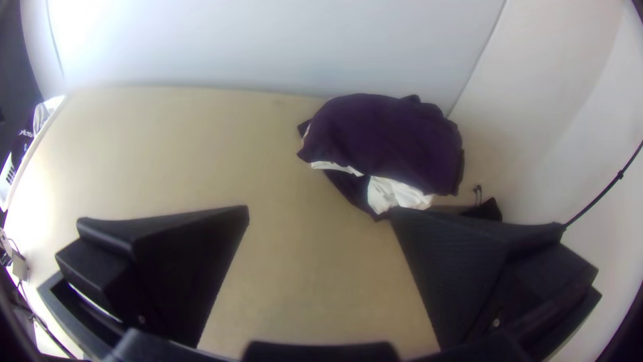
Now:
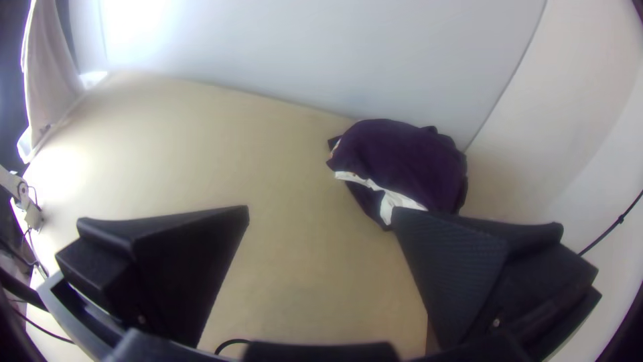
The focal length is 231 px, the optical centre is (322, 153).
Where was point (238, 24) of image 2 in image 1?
[187, 16]
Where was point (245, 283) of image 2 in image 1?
[232, 306]
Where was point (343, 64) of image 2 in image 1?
[306, 39]
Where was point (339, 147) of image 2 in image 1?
[310, 134]
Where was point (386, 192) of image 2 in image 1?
[371, 177]
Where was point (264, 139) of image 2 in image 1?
[228, 136]
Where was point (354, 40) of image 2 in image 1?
[314, 12]
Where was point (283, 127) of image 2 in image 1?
[247, 118]
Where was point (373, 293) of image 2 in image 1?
[374, 292]
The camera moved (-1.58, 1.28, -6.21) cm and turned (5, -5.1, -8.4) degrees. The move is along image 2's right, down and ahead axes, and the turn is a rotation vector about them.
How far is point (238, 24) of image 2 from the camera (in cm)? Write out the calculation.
In image 1: (187, 16)
Lens distortion: too large to triangulate
Depth by eye ≈ 62.1 cm
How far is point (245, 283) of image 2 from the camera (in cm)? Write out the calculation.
In image 1: (232, 306)
Lens distortion: too large to triangulate
Depth by eye ≈ 31.9 cm
